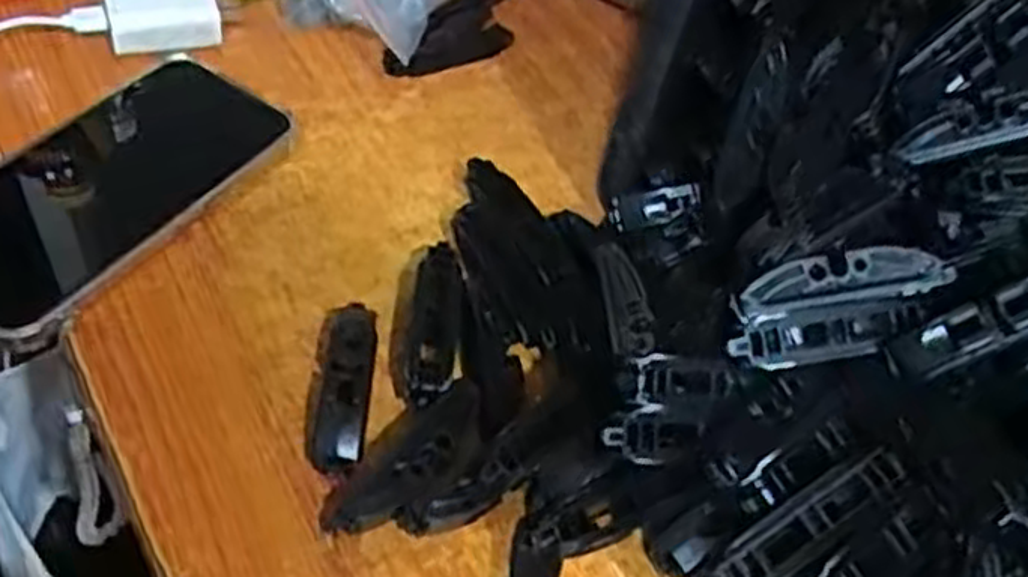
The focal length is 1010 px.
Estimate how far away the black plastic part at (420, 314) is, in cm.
42.2
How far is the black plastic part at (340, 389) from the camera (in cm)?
39.5
